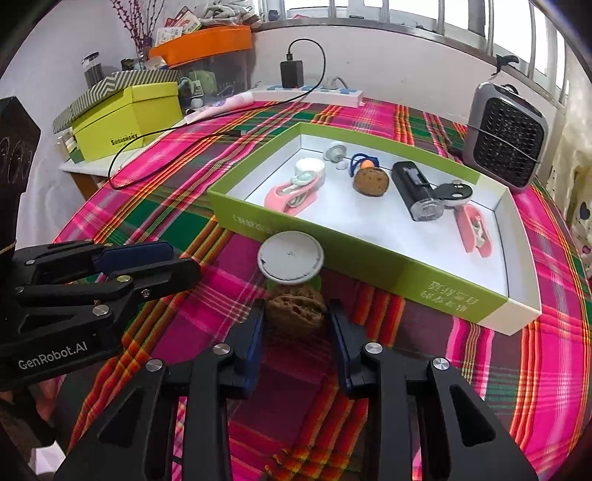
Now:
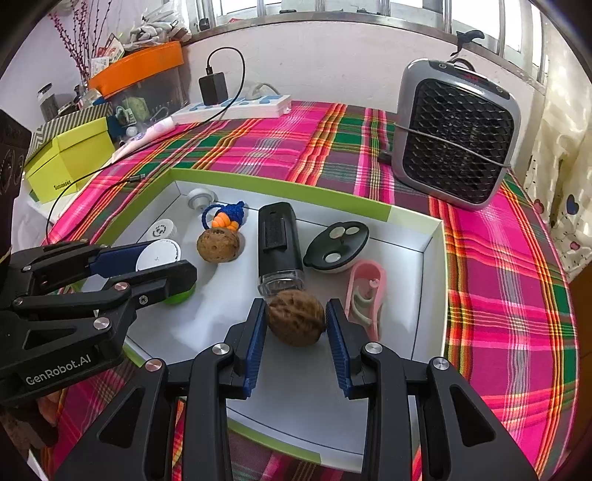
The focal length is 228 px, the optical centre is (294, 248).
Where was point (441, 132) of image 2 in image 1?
[500, 134]
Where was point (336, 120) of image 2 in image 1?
[405, 117]
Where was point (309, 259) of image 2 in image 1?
[440, 198]
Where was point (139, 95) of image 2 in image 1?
[210, 69]
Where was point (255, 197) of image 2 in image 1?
[384, 156]
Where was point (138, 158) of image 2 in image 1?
[222, 121]
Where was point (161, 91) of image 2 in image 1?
[229, 70]
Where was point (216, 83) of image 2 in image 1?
[297, 69]
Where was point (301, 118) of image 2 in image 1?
[377, 111]
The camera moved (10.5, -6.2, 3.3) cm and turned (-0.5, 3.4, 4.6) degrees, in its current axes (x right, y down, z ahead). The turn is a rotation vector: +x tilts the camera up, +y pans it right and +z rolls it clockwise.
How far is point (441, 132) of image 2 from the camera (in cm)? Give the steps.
Match in image 1: (500, 134)
Lens distortion: too large to triangulate
Depth ≈ 14.2 cm
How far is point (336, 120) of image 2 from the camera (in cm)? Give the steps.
Match in image 1: (405, 117)
Lens distortion: too large to triangulate
Depth ≈ 32.8 cm
